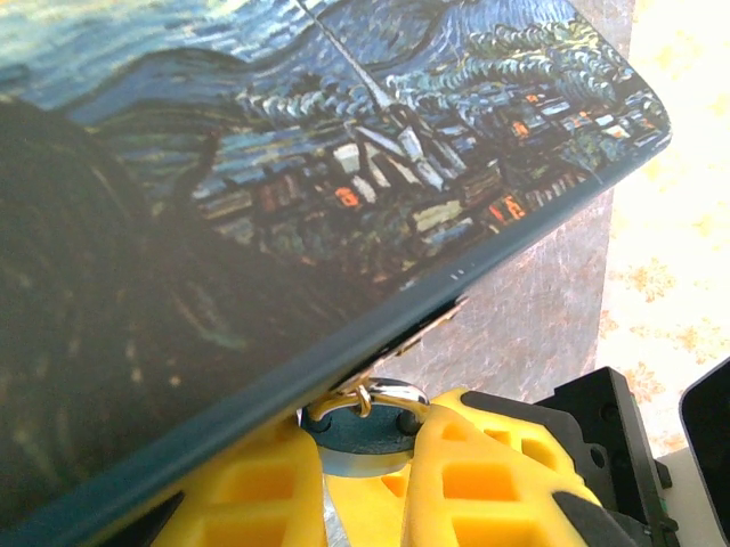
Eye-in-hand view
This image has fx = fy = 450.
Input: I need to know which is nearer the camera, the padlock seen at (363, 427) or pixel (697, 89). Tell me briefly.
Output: Going with the padlock seen at (363, 427).
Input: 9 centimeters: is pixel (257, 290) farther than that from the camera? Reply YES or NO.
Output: NO
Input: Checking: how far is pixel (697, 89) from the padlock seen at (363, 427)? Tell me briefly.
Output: Estimated: 66.8 centimeters.
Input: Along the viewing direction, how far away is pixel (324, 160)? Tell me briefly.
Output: Close to 6.4 centimeters.
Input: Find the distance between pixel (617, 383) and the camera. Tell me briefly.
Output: Roughly 15.2 centimeters.
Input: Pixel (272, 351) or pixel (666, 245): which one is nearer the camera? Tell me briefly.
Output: Closer: pixel (272, 351)
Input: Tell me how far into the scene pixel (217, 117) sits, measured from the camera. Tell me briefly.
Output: Maybe 6.1 centimeters.
